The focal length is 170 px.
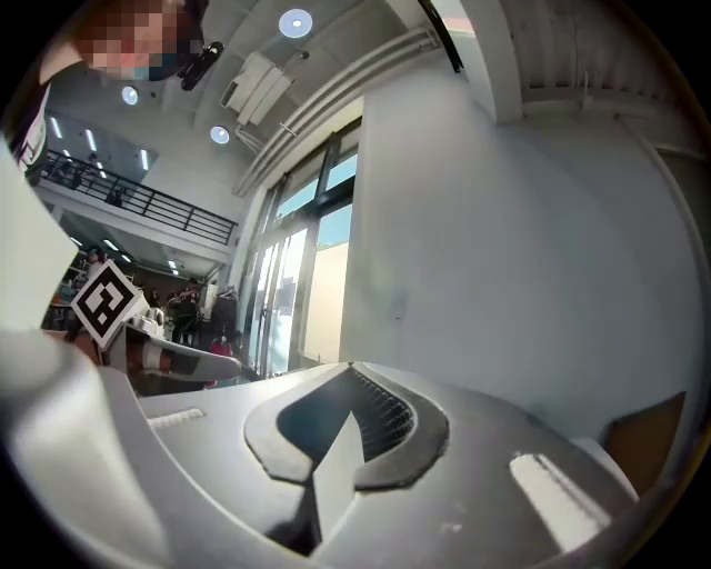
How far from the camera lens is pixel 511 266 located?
569mm

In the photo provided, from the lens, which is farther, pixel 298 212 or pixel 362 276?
pixel 298 212

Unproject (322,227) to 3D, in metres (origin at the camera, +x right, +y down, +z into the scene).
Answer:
(-0.420, -0.710, 2.042)

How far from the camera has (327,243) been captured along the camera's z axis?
1.89 metres

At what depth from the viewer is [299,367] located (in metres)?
1.70

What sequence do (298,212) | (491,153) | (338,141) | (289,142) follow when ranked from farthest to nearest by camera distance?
(289,142) → (338,141) → (298,212) → (491,153)

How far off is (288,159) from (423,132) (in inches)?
132.73

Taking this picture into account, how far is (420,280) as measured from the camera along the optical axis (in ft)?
2.70

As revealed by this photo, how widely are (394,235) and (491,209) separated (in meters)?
0.54

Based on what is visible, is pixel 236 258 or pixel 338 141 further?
pixel 236 258

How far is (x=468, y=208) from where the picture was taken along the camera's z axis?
2.396 ft

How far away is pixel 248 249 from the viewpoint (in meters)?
3.60

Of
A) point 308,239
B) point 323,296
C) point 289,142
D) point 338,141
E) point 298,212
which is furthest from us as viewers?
point 289,142

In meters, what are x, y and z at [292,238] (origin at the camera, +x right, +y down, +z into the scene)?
(-0.953, -0.680, 2.402)

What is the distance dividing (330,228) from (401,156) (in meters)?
1.11

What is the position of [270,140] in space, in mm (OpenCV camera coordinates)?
(-1866, -3124, 2784)

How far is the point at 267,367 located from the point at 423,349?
88.37 inches

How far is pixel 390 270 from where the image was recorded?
0.95 m

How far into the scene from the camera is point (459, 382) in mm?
596

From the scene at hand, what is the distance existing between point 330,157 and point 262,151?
2.18 meters

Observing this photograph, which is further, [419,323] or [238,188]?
[238,188]

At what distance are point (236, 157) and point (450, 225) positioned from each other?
624.1cm

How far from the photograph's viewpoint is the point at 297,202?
8.939ft
